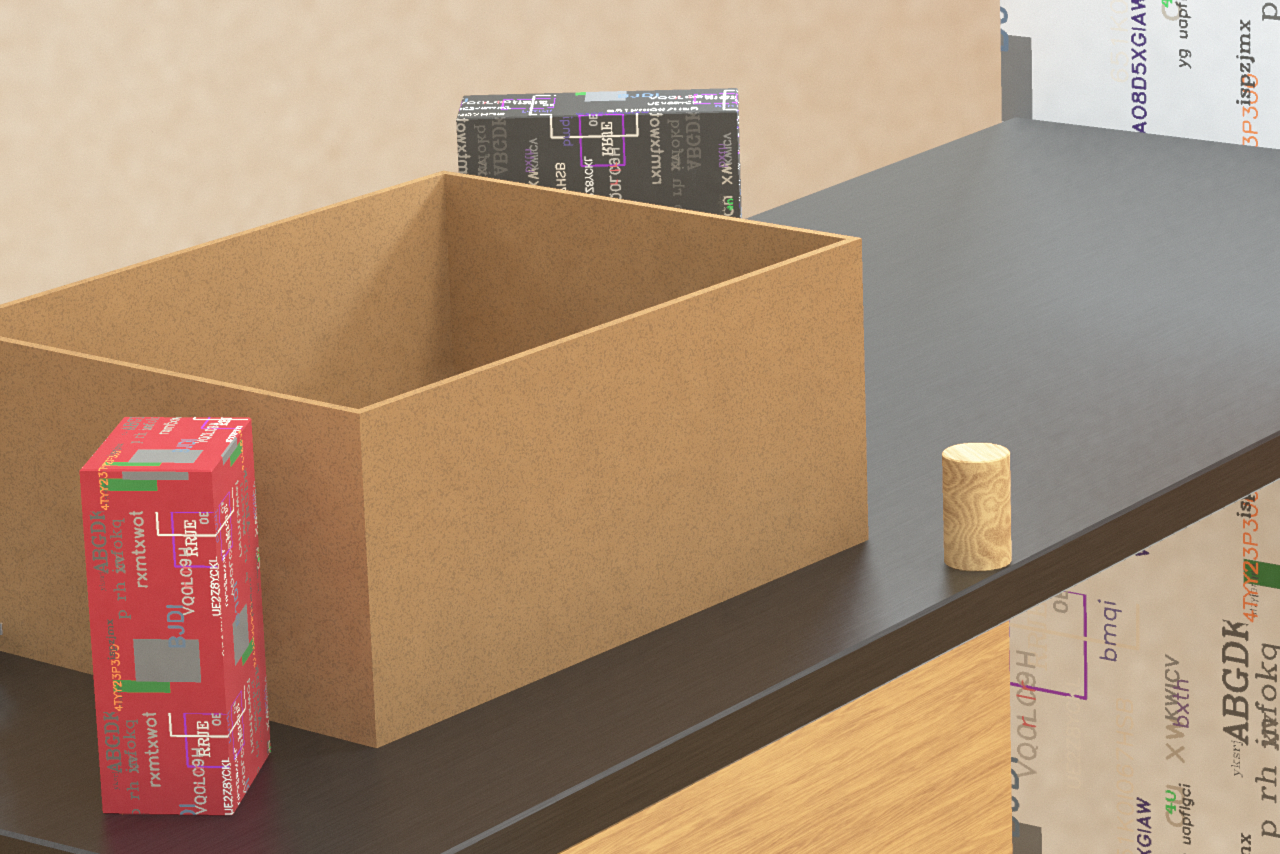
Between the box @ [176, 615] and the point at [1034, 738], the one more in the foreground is the box @ [176, 615].
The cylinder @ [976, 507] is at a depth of 267 cm.
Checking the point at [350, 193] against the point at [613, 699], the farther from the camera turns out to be the point at [350, 193].
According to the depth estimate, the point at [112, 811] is 238 cm from the camera.
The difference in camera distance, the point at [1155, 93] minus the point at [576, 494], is 110 cm.
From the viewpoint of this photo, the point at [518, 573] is 252 cm away.
